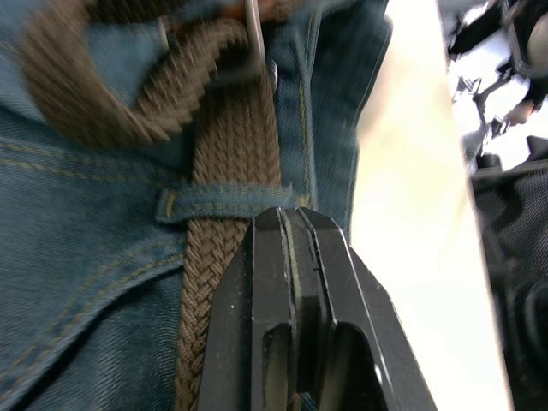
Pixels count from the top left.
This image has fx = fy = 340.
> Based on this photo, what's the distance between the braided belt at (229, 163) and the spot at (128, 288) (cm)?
Roughly 4.6 cm.
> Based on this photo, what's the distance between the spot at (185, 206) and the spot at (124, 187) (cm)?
Roughly 2.4 cm.
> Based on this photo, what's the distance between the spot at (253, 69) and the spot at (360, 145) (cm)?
Roughly 9.0 cm.
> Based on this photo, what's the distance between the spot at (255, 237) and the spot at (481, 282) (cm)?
Roughly 17.2 cm.
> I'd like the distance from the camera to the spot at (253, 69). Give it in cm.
Roughly 11.5 cm.
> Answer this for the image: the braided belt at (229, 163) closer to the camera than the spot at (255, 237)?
No.
